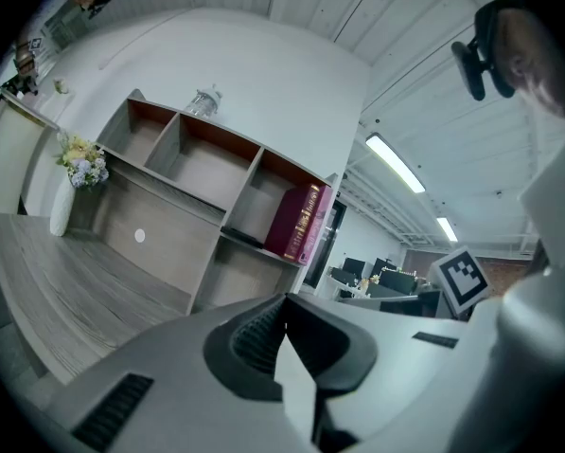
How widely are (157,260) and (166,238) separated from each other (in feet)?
0.29

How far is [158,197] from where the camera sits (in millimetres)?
409

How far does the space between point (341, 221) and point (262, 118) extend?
334.3cm

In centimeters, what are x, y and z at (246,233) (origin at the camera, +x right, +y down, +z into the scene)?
(-12.7, 2.5, 49.8)

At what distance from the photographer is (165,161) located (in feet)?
1.24

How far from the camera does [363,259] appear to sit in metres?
3.57

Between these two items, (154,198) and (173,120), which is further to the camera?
(154,198)

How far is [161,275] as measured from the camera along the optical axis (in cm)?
41.4

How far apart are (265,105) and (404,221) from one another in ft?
13.24

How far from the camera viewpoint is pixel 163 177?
1.020 feet

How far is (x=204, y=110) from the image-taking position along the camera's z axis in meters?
0.37

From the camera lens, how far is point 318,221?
0.39 metres

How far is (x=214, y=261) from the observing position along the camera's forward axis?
464 millimetres

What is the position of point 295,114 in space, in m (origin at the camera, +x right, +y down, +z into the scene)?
(0.061, -0.515, 0.552)

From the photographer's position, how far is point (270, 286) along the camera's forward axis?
0.52m

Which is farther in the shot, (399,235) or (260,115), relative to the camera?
(399,235)

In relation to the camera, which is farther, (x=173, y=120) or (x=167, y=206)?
(x=167, y=206)

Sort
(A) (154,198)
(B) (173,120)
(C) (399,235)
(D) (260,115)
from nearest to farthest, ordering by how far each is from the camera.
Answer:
(B) (173,120) → (A) (154,198) → (D) (260,115) → (C) (399,235)

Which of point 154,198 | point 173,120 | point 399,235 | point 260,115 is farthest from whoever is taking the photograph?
point 399,235

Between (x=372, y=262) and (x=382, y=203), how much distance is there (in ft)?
5.93

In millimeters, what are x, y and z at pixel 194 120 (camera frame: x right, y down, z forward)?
(-276, -329, 343)

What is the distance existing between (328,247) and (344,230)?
1.954 ft

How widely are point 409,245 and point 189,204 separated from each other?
5.94m
